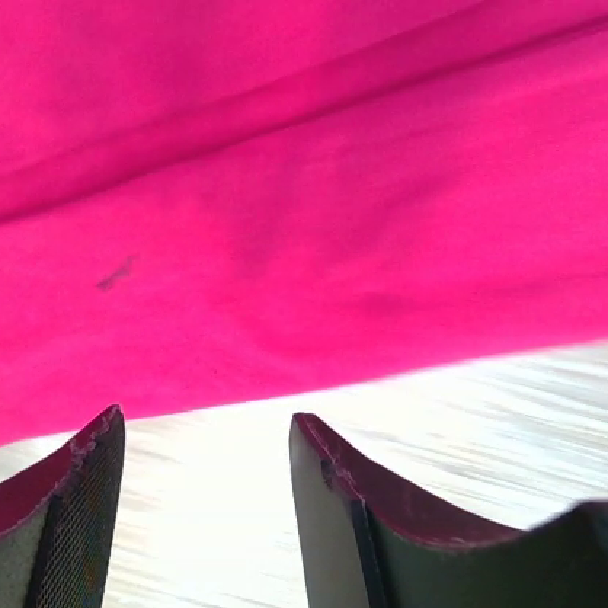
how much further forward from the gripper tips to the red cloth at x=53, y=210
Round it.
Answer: Approximately 3 inches.
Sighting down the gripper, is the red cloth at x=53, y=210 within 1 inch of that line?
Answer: No.
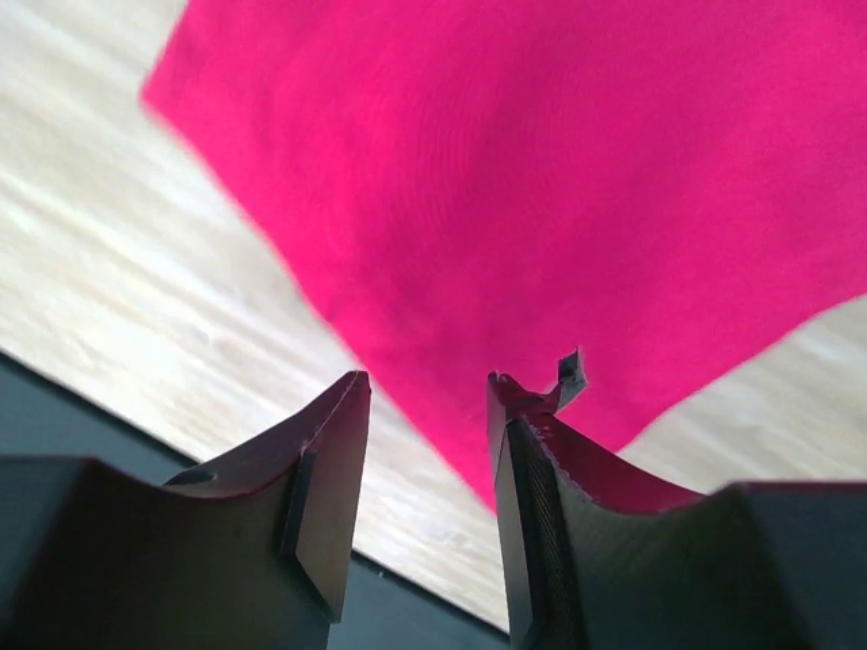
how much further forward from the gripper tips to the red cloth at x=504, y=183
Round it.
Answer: Approximately 2 inches.
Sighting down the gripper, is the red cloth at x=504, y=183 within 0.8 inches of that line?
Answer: No.
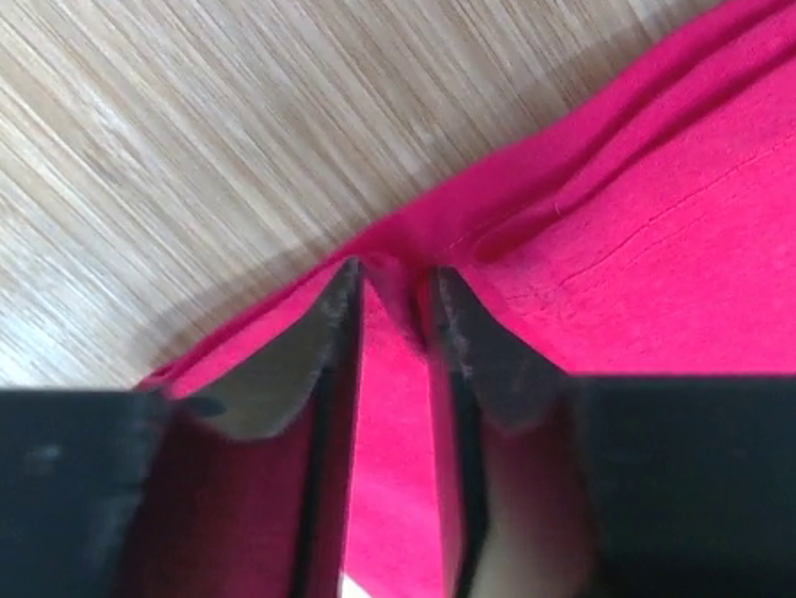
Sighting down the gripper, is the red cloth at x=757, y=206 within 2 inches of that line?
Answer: No.
